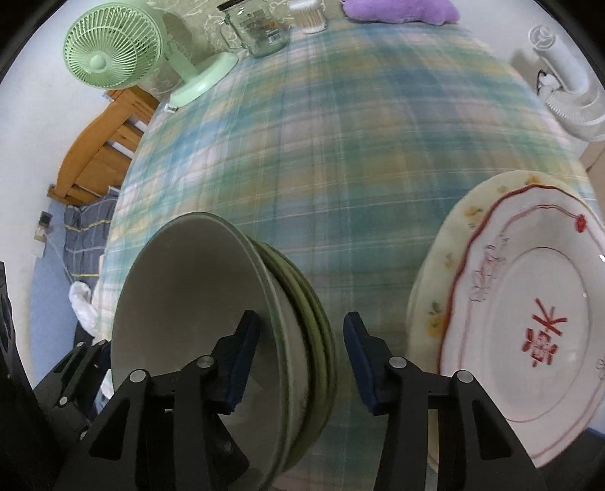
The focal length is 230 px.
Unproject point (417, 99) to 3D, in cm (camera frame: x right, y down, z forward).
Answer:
(11.9, -16.3, 17.4)

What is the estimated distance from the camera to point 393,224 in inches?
6.18

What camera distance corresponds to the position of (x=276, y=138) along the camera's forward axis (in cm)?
21.7

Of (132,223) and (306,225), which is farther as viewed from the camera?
(132,223)

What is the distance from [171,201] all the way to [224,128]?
115 mm

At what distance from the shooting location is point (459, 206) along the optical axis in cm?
10.7

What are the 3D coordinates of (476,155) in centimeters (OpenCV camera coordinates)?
(15.0, -8.8, 14.2)

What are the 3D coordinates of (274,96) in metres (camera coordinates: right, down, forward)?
(-0.033, -0.206, 0.242)

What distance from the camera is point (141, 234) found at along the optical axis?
0.867 feet

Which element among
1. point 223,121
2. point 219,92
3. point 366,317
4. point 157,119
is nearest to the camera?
point 366,317

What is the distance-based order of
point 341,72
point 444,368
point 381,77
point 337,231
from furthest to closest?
point 341,72
point 381,77
point 337,231
point 444,368

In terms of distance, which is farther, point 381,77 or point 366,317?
point 381,77

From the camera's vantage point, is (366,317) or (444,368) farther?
(366,317)

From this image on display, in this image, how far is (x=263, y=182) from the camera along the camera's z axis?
20.7 cm

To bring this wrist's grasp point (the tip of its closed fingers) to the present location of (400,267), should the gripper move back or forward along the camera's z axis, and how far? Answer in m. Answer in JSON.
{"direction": "forward", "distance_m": 0.019}

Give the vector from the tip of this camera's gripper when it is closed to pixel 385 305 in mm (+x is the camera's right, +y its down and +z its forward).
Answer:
(55, -6, 17)

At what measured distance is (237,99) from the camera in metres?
0.270

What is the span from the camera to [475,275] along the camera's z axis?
8.8 cm

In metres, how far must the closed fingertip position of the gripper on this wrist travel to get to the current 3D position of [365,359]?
0.056

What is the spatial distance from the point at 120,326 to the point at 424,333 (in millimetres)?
168

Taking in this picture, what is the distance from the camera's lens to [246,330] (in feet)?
0.318

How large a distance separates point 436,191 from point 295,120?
15.9 centimetres

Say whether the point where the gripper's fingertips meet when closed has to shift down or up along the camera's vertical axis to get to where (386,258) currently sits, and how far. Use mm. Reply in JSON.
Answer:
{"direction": "up", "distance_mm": 37}

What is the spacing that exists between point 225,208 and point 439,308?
0.650 ft

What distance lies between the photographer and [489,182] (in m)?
0.101

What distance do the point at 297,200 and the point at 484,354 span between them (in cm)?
17.6

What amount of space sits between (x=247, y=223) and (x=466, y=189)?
0.614 feet
